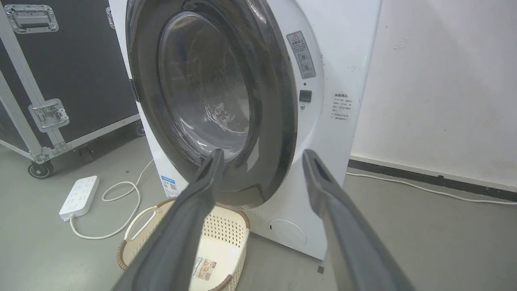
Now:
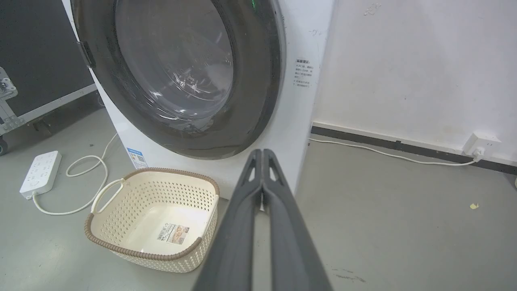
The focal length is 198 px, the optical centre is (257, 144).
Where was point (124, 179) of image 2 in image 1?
[157, 207]
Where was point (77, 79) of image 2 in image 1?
[121, 110]
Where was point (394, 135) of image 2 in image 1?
[436, 169]
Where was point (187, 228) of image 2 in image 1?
[214, 262]
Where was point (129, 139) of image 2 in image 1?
[162, 167]
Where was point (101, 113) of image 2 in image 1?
[138, 142]
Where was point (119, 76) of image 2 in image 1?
[162, 110]
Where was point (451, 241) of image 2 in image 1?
out of view
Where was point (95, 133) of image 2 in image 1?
[131, 160]
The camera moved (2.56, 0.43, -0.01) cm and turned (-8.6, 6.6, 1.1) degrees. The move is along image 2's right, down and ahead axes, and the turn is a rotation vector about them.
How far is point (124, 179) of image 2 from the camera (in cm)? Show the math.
In image 1: (157, 207)
Lens distortion: small
Corrected for the turn = (157, 207) rotated by (8.6, -6.6, -1.1) degrees = (132, 181)
Disparity in x = 132 - 124 = 8 px, too small to triangulate
Depth ~ 56.5 cm
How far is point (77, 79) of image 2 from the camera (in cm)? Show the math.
In image 1: (121, 110)
Lens distortion: too large to triangulate
Depth ~ 101.6 cm
